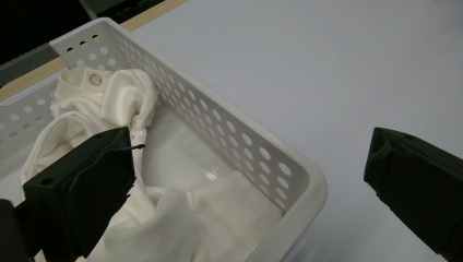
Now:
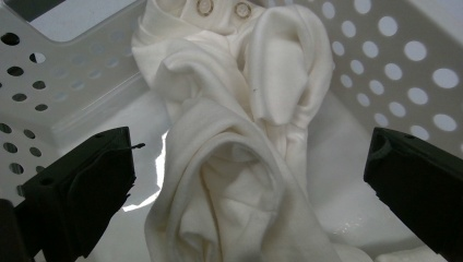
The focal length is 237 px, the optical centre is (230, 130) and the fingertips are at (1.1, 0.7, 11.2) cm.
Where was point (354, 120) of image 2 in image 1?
[185, 125]
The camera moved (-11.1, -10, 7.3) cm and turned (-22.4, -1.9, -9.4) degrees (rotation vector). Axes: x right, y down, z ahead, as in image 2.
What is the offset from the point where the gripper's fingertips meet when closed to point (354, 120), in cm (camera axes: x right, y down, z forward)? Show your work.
Match in image 1: (185, 125)
Lens distortion: small
Without the rotation = (185, 125) rotated by (22.4, 1.9, 9.4) degrees = (199, 19)
Shift in x = 199 - 354 = -155 px
Pixels from centre = 199 - 230 = -31 px
Depth = (focal length * move right - pixels from centre * move ahead) / shift = (237 * (-11.1) - (-31) * 7.3) / (-155) = (-2630.7 - (-226.3)) / (-155) = -2404.4 / (-155) = 15.5 cm
Right of the camera = (x - centre x) * depth / focal length = (354 - 230) * 15.5 / 237 = 8.1 cm
Down from the camera = (y - centre y) * depth / focal length = (120 - 130) * 15.5 / 237 = -0.7 cm
Offset = (right, down, depth) - fingertips = (8.1, -0.7, 15.5) - (1.1, 0.7, 11.2) = (7.0, -1.4, 4.3) cm
Would closing now pinch that exact spot? no
